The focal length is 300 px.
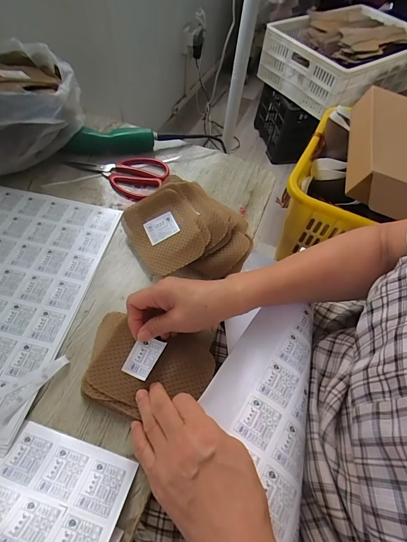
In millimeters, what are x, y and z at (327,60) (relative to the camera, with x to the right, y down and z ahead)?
(464, -791, 1109)

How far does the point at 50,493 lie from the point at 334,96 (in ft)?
4.476

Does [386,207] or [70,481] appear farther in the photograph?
[386,207]

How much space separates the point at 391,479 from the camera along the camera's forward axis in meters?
0.203

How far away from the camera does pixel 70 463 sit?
0.294 m

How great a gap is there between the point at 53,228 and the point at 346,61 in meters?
1.277

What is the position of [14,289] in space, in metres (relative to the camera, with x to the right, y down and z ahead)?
(-0.257, 0.025, 0.396)

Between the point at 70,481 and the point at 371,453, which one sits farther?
the point at 70,481

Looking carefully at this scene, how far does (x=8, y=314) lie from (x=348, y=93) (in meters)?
1.349

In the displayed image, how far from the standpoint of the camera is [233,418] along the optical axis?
0.304m

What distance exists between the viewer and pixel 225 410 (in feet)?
1.012

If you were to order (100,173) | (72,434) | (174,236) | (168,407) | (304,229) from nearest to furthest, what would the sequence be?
(168,407) < (72,434) < (174,236) < (100,173) < (304,229)

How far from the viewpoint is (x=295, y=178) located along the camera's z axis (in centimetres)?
80.5

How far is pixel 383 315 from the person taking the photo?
265 millimetres

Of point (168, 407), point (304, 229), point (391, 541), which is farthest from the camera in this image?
point (304, 229)

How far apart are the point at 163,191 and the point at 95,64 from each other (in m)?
1.082

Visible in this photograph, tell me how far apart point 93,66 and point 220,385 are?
1368mm

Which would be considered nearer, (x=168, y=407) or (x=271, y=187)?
(x=168, y=407)

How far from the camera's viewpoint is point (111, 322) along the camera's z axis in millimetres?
357

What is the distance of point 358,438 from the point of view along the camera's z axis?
9.42 inches

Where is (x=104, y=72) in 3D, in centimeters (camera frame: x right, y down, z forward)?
(-41.8, -83.7, 121.3)

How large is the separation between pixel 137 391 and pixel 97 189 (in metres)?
0.352

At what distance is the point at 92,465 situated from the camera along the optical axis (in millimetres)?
296
